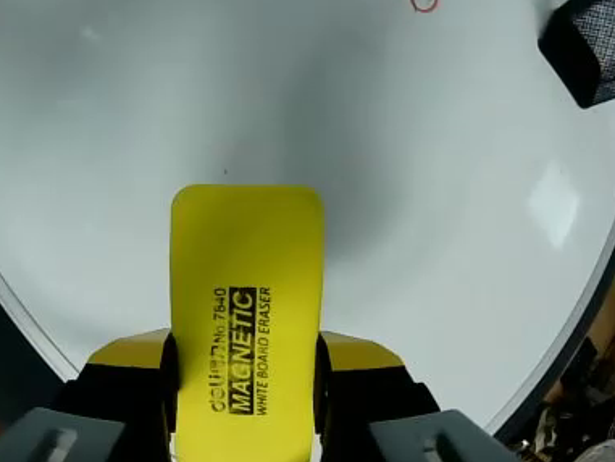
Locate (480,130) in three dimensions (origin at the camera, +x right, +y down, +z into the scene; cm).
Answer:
(11.5, -6.0, 19.5)

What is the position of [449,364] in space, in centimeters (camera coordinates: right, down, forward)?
(9.6, 8.8, 19.9)

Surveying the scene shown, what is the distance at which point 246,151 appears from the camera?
0.582 ft

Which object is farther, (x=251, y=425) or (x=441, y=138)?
(x=441, y=138)

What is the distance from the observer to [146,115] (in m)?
0.169

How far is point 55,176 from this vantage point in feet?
0.535

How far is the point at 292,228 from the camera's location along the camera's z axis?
0.100 meters

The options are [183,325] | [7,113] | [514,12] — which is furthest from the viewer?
[514,12]

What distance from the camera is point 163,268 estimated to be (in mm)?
175

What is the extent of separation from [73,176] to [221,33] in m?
0.125

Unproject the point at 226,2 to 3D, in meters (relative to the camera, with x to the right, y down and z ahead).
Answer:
(-0.045, -0.140, 0.171)

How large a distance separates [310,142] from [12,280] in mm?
213

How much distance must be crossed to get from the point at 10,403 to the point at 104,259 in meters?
0.164

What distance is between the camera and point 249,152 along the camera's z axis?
6.99 inches

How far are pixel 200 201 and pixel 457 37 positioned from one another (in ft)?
0.675

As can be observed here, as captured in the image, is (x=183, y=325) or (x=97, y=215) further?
(x=97, y=215)

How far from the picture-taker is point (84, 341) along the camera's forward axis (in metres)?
0.170

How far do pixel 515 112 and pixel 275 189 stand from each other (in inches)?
7.83

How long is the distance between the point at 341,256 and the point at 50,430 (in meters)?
0.159

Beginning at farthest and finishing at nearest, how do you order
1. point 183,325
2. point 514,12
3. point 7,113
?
point 514,12
point 7,113
point 183,325

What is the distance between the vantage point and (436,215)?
193 mm

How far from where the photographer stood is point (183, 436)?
89mm

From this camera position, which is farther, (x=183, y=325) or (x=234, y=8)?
(x=234, y=8)
